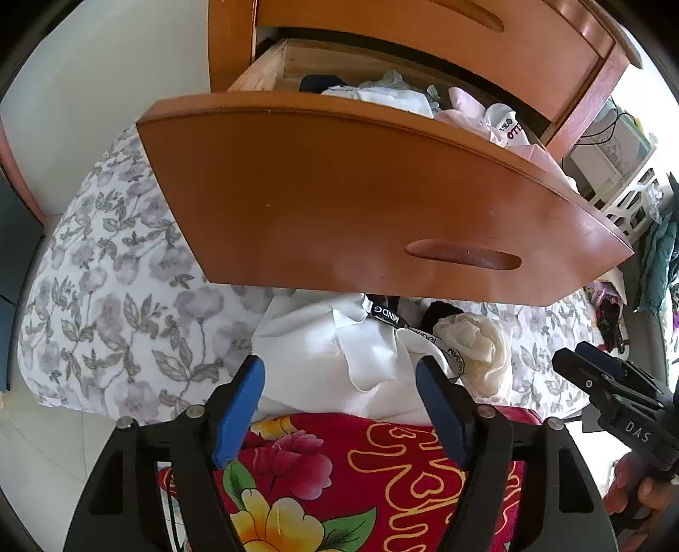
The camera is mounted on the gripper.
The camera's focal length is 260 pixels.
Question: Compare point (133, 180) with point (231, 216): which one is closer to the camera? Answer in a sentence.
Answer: In the depth comparison of point (133, 180) and point (231, 216), the closer one is point (231, 216).

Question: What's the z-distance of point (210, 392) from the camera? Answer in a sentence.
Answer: The range from the camera to point (210, 392) is 0.259 meters.

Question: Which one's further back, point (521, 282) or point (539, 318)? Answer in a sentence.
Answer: Comparing how far point (521, 282) and point (539, 318) are from the camera, the farther is point (539, 318).

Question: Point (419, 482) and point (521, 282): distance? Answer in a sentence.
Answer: Point (521, 282) lies at a distance from point (419, 482) of about 0.183 meters.

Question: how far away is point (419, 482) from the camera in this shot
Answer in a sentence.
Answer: Along the camera's viewing axis, point (419, 482) is 0.119 meters out.

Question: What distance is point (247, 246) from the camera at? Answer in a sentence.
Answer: Point (247, 246) appears at a camera distance of 0.149 meters.

